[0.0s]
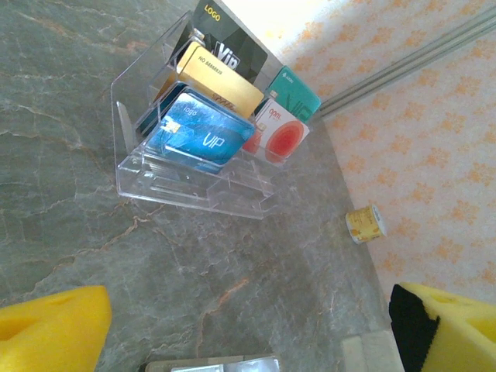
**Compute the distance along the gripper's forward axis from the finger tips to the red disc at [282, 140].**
approximately 254 millimetres

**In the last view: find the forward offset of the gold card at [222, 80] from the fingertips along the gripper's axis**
approximately 181 millimetres

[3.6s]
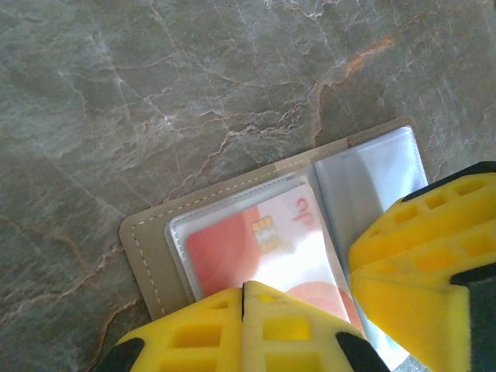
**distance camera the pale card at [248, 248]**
approximately 104 millimetres

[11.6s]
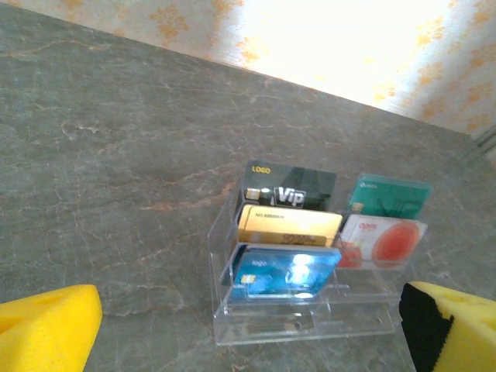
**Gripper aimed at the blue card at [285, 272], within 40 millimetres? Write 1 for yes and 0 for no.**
0

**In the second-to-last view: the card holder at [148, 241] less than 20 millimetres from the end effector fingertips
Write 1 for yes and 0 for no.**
0

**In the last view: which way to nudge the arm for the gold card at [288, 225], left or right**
right

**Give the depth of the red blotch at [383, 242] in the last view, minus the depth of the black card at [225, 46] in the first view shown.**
46 millimetres

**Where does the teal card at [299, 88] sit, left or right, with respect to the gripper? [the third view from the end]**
right

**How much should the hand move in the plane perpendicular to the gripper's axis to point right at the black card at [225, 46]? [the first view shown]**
19 millimetres left, then 68 millimetres up

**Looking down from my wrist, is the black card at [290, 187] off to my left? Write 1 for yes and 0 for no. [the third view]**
0

